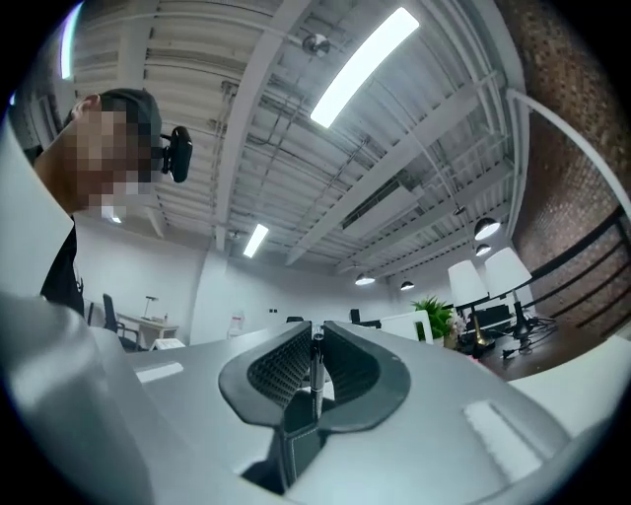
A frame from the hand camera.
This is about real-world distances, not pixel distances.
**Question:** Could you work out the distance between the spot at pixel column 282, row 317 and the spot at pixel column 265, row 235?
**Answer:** approx 206.2 centimetres

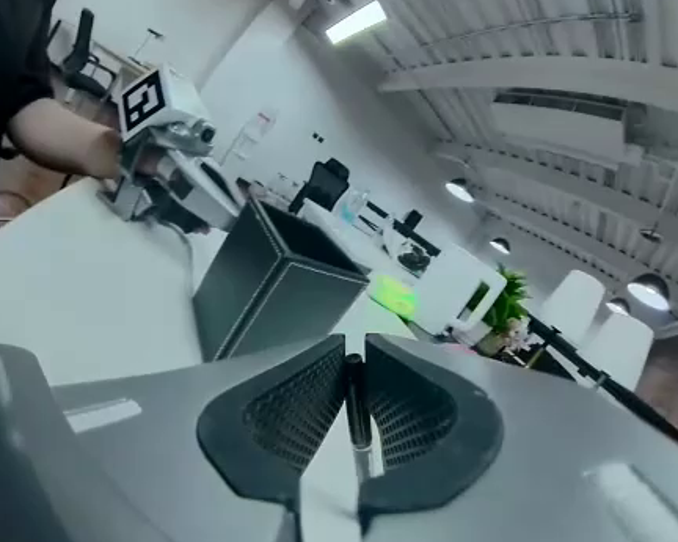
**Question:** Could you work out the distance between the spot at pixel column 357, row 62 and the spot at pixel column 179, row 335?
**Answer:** approx 404.2 centimetres

